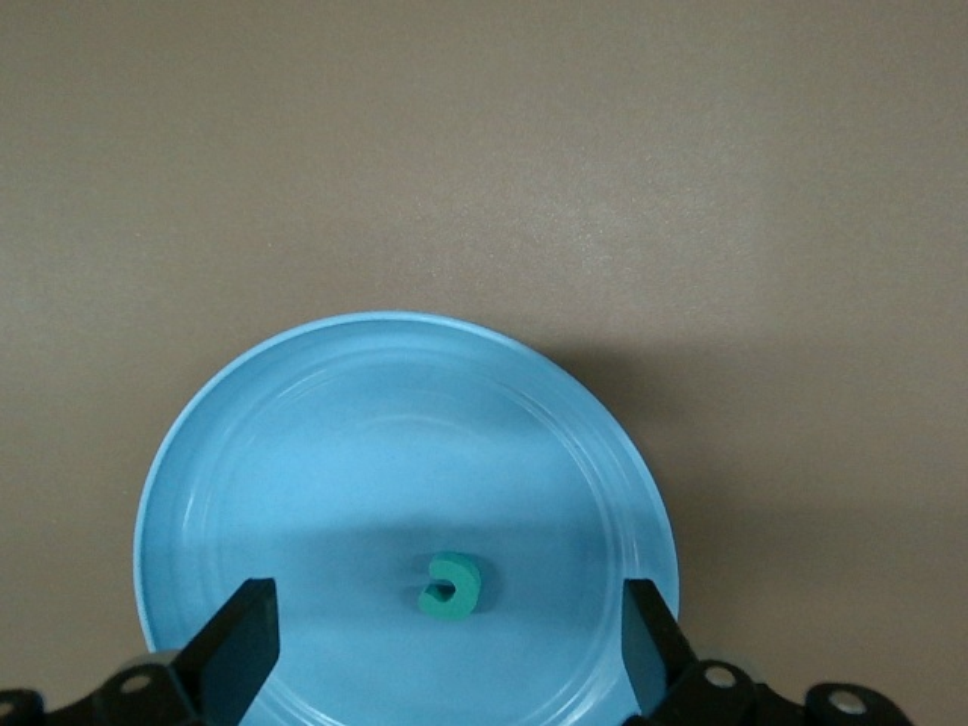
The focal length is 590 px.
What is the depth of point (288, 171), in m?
0.224
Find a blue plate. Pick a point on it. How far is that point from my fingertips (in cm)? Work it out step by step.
Where the fingertips would meet: pixel (452, 591), depth ≈ 16.4 cm
Blue plate: pixel (368, 445), depth ≈ 22.7 cm
Ahead = object depth − fingertip depth = 22.7 − 16.4 = 6.3 cm
Right of the fingertips ≈ -3.6 cm
Down from the fingertips ≈ -3.3 cm
Distance = √(ahead² + right² + down²) = √(6.3² + (-3.6)² + (-3.3)²) = 8.0 cm
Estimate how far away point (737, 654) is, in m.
0.225
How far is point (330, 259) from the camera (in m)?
0.226
